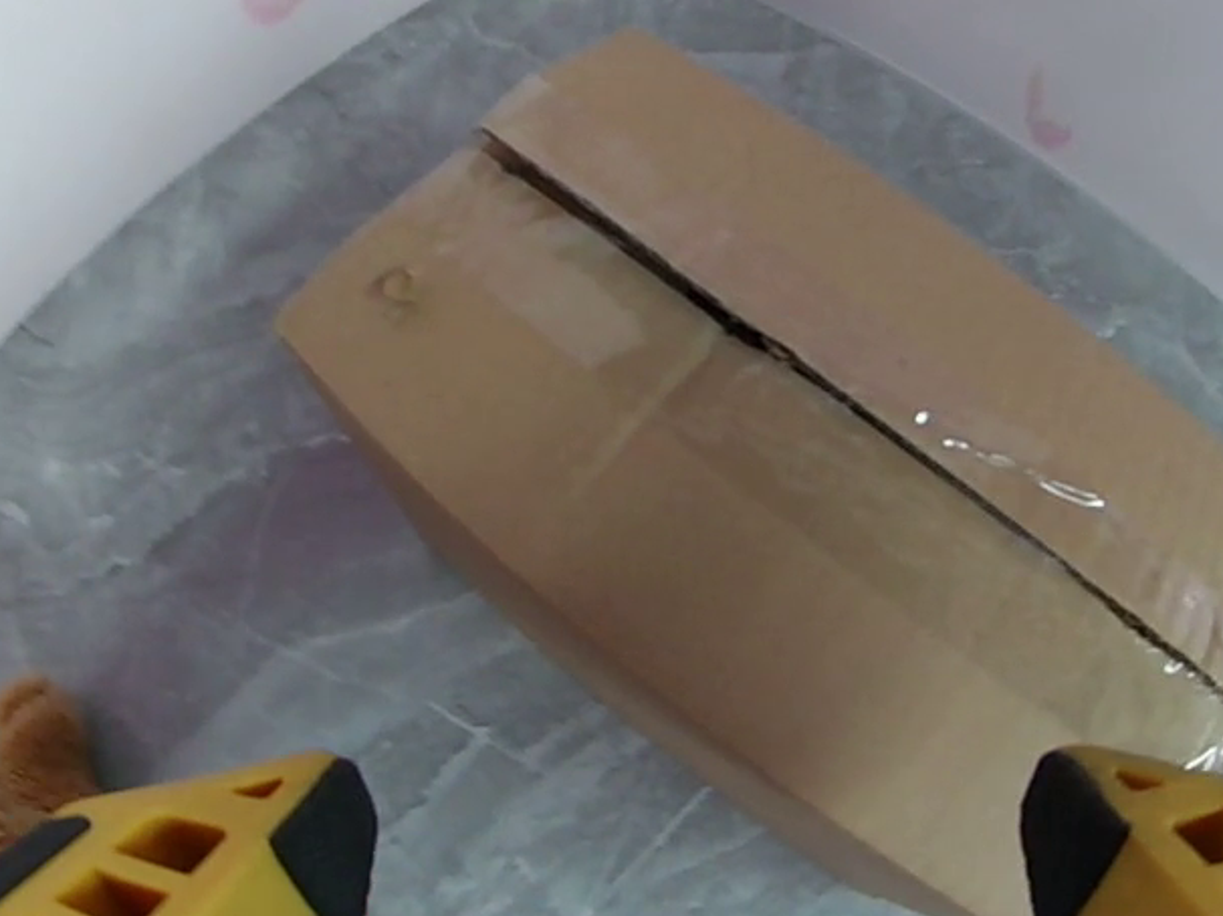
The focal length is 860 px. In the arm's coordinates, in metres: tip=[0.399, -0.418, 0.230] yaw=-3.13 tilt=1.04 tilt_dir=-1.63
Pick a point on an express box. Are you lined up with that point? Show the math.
Express box: at (725, 501)
Where the gripper would land if it went straight down: (632, 831)
Offset right in the image: about 0.007 m
Offset up in the image: about 0.059 m
Image right, in the arm's axes = (cos(yaw), sin(yaw)) = (cos(-3.13), sin(-3.13)) = (-1.000, -0.012)
Image up, in the arm's axes = (-sin(yaw), cos(yaw)) = (0.012, -1.000)
Move = offset right * image right + offset up * image up = 0.007 * (-1.000, -0.012) + 0.059 * (0.012, -1.000) = (-0.006, -0.059) m
Goal = tip + move = (0.399, -0.418) + (-0.006, -0.059) = (0.393, -0.477) m
Length of the move = sqrt((-0.006)^2 + (-0.059)^2) = 0.059 m
Lined up (within 0.02 m)? 0.059 >= 0.02, so no
